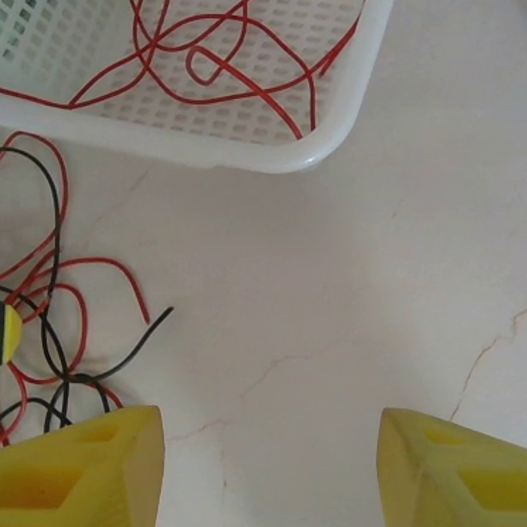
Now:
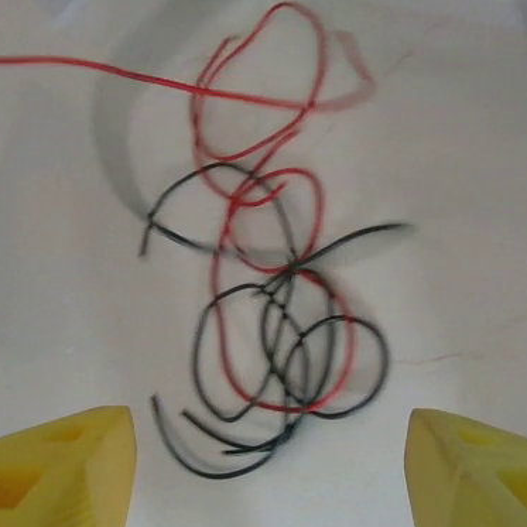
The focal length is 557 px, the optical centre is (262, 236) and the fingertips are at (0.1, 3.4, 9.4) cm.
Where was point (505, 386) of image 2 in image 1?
[251, 440]
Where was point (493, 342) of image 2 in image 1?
[239, 407]
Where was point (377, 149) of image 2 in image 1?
[127, 262]
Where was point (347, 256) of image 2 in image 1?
[116, 357]
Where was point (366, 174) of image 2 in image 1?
[121, 284]
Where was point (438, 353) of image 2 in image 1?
[200, 425]
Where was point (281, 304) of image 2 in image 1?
[59, 412]
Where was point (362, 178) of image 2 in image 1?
[118, 288]
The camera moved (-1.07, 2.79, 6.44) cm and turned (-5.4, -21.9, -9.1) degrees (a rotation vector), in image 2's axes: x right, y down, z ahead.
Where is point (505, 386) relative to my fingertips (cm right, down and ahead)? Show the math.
Match in image 1: (251, 440)
Lens distortion: small
Corrected for the turn = (251, 440) rotated by (5.4, 21.9, 9.1) degrees = (439, 405)
Parallax in x = 439 - 505 = -66 px
Pixels from centre = 439 - 262 = 177 px
Depth = (focal length · move right - pixels from centre · move ahead) / parallax = (557 · (-1.07) - 177 · 6.44) / (-66) = (-595.99 - 1139.88) / (-66) = -1735.87 / (-66) = 26.3 cm
Right of the camera = (x - centre x) · depth / focal length = (505 - 262) · 26.3 / 557 = 11.5 cm
Down from the camera = (y - centre y) · depth / focal length = (386 - 236) · 26.3 / 557 = 7.1 cm
From the fingertips = (right, down, depth) - fingertips = (11.5, 7.1, 26.3) - (0.1, 3.4, 9.4) = (11.4, 3.7, 16.9) cm
Between the fingers? no
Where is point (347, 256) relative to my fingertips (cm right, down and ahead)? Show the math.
Match in image 1: (116, 357)
Lens distortion: small
Corrected for the turn = (116, 357) rotated by (5.4, 21.9, 9.1) degrees = (320, 293)
Parallax in y = 293 - 256 = 37 px
Pixels from centre = 293 - 236 = 57 px
Depth = (focal length · move down - pixels from centre · move ahead) / parallax = (557 · 2.79 - 57 · 6.44) / 37 = (1554.03 - 367.08) / 37 = 1186.95 / 37 = 32.1 cm
Right of the camera = (x - centre x) · depth / focal length = (347 - 262) · 32.1 / 557 = 4.9 cm
Down from the camera = (y - centre y) · depth / focal length = (256 - 236) · 32.1 / 557 = 1.2 cm
From the fingertips = (right, down, depth) - fingertips = (4.9, 1.2, 32.1) - (0.1, 3.4, 9.4) = (4.8, -2.2, 22.7) cm
Between the fingers? no
